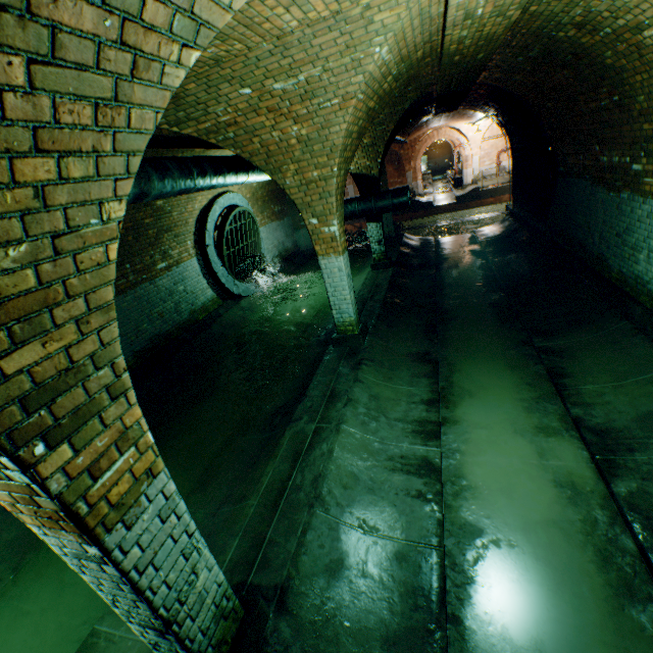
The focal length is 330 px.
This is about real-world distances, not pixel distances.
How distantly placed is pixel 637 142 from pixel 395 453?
5.74m

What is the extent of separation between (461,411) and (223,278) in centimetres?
792

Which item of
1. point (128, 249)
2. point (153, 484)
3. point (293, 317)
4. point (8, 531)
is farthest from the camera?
point (293, 317)

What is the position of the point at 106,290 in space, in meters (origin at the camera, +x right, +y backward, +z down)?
(-1.04, -1.54, -0.17)

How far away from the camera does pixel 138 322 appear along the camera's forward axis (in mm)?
7551

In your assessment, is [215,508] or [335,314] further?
[335,314]

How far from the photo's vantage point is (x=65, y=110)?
3.63ft

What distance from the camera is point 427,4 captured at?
304cm

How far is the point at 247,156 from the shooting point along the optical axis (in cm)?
488

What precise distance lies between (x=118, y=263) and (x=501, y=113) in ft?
40.8

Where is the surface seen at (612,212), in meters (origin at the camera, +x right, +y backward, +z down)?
(5.07, -5.78, -2.01)

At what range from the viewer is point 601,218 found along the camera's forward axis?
6.20 metres

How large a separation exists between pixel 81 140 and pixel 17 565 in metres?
5.54

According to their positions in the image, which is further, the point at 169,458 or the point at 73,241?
the point at 169,458

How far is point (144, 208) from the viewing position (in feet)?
24.5

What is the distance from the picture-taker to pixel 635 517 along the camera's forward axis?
3062 mm

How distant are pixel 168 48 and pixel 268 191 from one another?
1302 centimetres

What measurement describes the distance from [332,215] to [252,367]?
4.03 meters

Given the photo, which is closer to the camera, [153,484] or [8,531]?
[153,484]

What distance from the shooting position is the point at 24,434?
1.27 meters

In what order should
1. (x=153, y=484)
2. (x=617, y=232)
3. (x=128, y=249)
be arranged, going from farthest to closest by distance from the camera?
1. (x=128, y=249)
2. (x=617, y=232)
3. (x=153, y=484)

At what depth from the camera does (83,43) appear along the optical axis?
3.43 ft

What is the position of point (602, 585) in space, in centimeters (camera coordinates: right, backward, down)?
(235, -278, 220)
